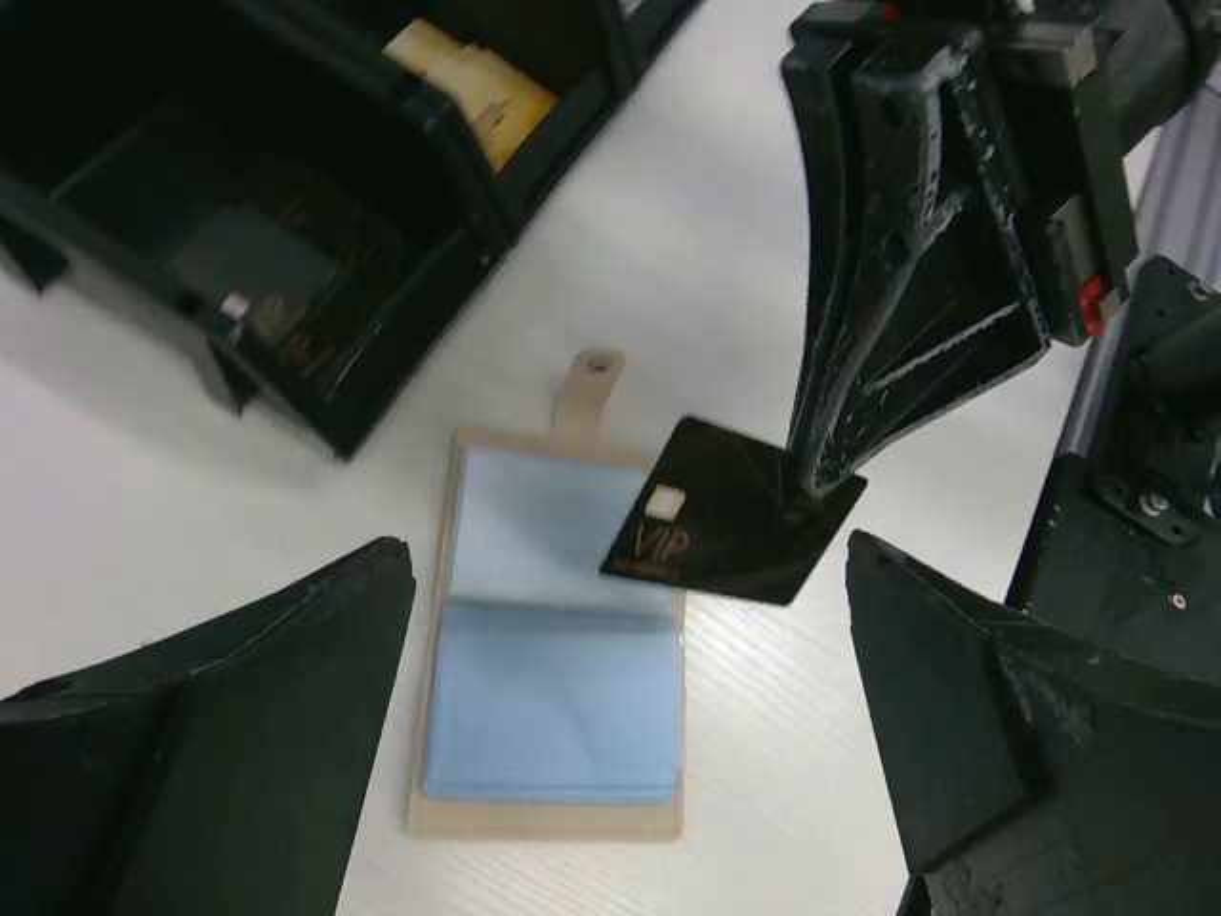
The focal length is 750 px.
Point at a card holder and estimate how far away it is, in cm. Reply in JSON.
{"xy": [558, 695], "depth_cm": 29.2}
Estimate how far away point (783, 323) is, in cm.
38.7
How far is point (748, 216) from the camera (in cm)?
40.5
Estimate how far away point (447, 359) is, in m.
0.328
